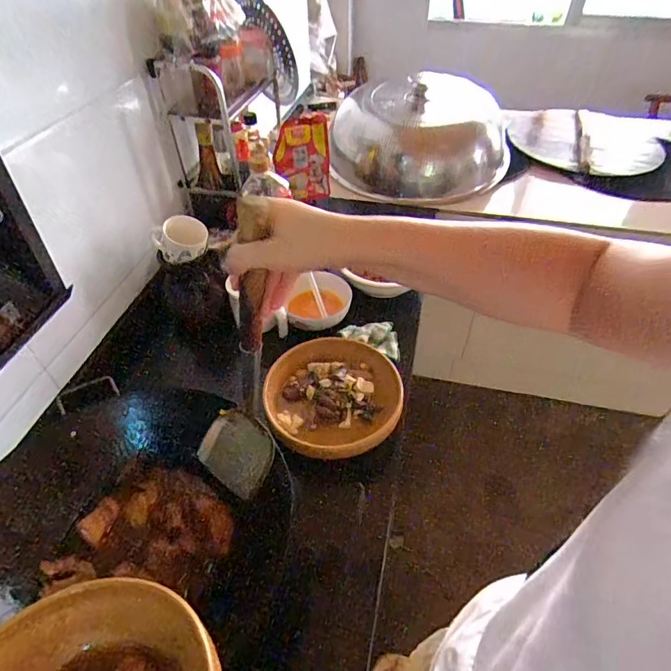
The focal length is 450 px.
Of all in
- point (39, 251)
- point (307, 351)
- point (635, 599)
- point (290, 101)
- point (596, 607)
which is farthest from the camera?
point (290, 101)

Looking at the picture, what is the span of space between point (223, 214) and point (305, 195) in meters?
0.282

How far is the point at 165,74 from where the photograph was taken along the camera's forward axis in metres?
0.850

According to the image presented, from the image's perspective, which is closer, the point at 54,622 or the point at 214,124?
the point at 54,622

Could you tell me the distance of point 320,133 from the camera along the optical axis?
113.5 centimetres

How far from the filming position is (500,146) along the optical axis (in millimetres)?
1525

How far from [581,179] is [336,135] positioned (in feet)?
2.474

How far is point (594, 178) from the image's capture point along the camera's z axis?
4.444ft

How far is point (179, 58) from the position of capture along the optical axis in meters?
0.837

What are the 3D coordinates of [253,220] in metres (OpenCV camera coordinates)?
(-0.067, -0.093, 0.366)

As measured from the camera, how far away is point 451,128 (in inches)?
52.12

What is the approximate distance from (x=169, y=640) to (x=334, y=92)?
2.374 m

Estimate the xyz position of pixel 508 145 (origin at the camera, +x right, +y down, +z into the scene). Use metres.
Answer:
(0.573, -0.628, 1.488)

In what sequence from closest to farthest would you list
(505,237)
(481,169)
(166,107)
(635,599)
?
(635,599), (505,237), (166,107), (481,169)

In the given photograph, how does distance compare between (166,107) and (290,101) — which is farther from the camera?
(290,101)

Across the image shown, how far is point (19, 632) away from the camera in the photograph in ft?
1.260

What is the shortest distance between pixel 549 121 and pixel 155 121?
4.268ft

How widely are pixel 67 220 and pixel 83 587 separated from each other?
70.5 cm

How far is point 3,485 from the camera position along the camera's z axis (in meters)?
0.548

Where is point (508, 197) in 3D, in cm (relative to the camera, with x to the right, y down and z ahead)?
(53.4, -42.6, 139.3)

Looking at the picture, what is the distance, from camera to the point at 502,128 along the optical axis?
59.42 inches

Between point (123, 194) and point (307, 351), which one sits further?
point (123, 194)

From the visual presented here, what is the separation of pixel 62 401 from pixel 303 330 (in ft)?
1.467
